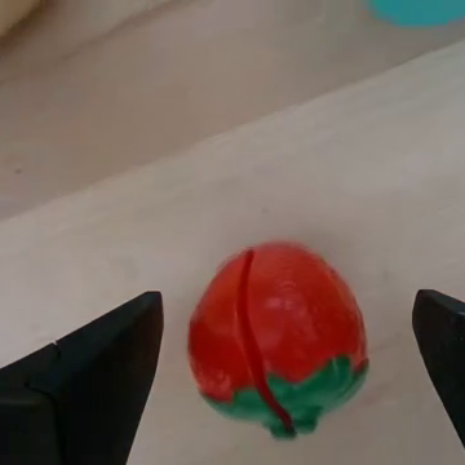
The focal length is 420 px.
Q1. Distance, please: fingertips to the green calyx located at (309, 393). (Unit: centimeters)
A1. 2.4 cm

